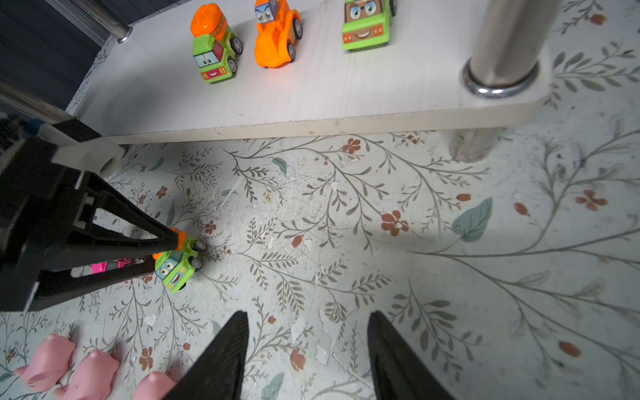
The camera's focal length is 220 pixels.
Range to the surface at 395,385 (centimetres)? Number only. 6.8
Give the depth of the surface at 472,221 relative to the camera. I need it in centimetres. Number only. 15.0
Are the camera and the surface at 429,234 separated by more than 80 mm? Yes.
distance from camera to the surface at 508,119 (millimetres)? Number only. 111
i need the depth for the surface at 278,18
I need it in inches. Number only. 6.5
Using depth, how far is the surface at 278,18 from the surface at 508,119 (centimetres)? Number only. 15.8
